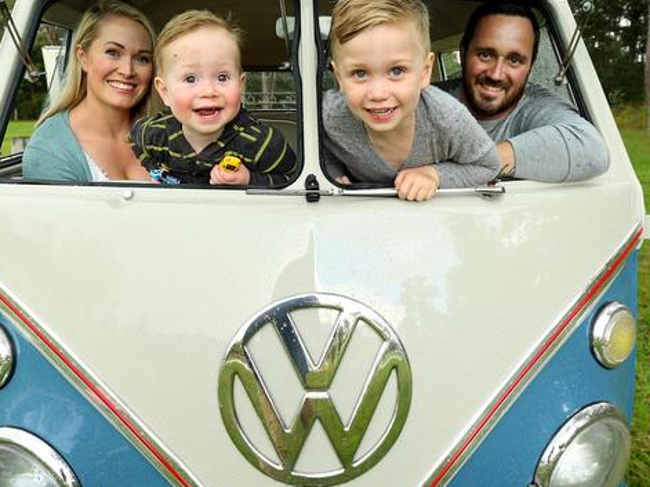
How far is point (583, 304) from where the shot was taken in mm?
1688

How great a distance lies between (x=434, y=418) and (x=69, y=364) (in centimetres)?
82

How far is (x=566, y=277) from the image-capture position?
1.67 metres

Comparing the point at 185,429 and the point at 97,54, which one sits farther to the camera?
the point at 97,54

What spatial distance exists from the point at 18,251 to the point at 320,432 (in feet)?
2.74

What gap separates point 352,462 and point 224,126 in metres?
0.94

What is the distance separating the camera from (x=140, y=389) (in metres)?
1.49

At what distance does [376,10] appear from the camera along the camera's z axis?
155cm

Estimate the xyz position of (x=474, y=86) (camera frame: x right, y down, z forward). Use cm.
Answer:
(47, -50, 215)

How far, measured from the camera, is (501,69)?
207cm

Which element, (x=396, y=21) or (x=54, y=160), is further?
(x=54, y=160)

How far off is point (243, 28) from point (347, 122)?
45.7 inches

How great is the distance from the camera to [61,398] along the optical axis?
1.51 metres

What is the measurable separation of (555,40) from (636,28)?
82.5 feet

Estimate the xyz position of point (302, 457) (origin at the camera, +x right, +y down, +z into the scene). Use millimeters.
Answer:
(-47, 443, 1417)

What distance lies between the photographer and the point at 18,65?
190cm

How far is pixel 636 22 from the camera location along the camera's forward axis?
943 inches

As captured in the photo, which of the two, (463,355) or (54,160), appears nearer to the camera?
(463,355)

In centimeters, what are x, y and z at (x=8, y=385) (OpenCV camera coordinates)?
(-74, 33, 155)

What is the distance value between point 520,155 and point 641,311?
340cm

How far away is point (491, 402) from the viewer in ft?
5.07
